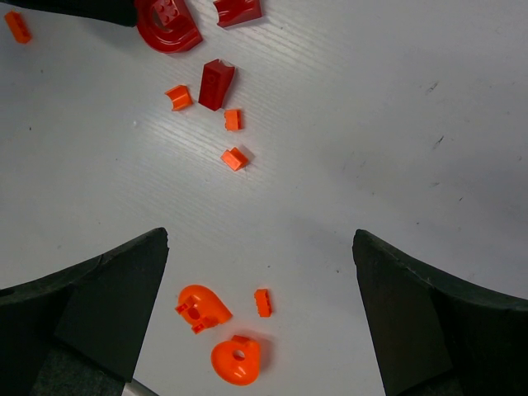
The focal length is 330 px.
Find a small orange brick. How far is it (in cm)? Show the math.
Position in the image: (233, 157)
Edges: (226, 150), (242, 166)
Span in the image = sqrt((242 - 226)^2 + (166 - 150)^2) = 23 px
Physical span: about 1.8 cm
Depth = focal length * physical span / span in the image = 330 * 1.8 / 23 = 25.8 cm
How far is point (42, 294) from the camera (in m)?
0.07
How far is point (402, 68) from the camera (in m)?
0.21
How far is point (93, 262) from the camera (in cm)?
10.1
